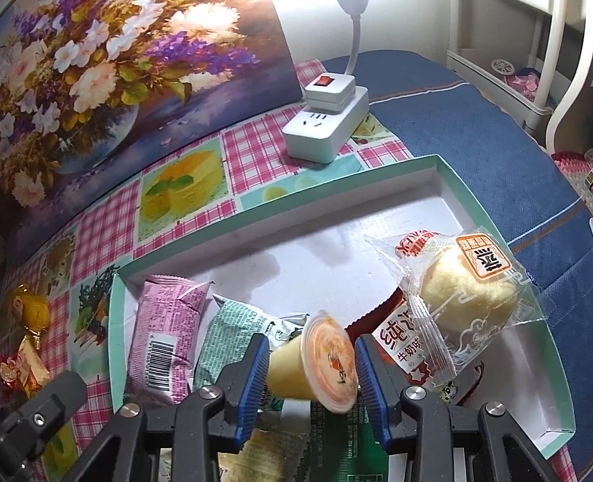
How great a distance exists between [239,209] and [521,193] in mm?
268

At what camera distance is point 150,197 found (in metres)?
0.293

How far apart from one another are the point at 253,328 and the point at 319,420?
0.064 metres

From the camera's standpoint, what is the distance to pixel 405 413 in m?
0.066

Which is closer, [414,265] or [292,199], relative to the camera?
[414,265]

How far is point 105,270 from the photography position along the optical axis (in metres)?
0.253

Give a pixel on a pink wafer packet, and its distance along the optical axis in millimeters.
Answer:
[166, 338], 155 millimeters

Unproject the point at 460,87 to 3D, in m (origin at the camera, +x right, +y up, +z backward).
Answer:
(0.226, 0.226, -0.293)

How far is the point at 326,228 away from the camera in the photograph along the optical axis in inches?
8.32

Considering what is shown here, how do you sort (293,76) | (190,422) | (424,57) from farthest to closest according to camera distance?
(424,57) > (293,76) > (190,422)

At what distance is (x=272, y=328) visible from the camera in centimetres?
15.2

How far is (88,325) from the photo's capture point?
8.72 inches

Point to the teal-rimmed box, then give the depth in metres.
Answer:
(460, 182), 0.174 metres

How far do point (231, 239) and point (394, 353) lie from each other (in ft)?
0.478

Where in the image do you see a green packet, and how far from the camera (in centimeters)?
[233, 334], 15.2 centimeters

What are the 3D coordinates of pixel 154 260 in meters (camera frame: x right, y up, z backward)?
(-0.120, -0.014, -0.208)

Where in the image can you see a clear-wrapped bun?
[460, 294]

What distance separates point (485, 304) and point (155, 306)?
19.6 cm

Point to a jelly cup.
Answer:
[313,363]

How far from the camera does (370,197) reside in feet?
0.688

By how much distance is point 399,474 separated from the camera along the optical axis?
0.110 m

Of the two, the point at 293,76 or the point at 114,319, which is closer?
the point at 114,319
